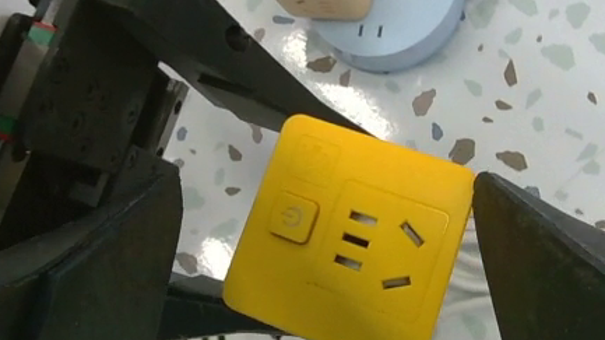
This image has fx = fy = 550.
A robot must accept the correct claim about distance to the camera. Which does it accept: the yellow cube at (345, 255) is nearer or the light blue round socket is nearer? Answer: the yellow cube is nearer
In a depth map coloured red for near and blue for far, would the yellow cube at (345, 255) be redder than the light blue round socket? Answer: yes
If a waterline drawn on the image rose steadily from its bottom edge, which of the yellow cube at (345, 255) or the light blue round socket would it reach last? Answer: the light blue round socket
If the light blue round socket were pushed a little toward the right edge of the frame, would it get farther from the centre? Answer: yes
To keep a napkin apart from the light blue round socket, which side of the photo, right or left, should it be placed on? Answer: left
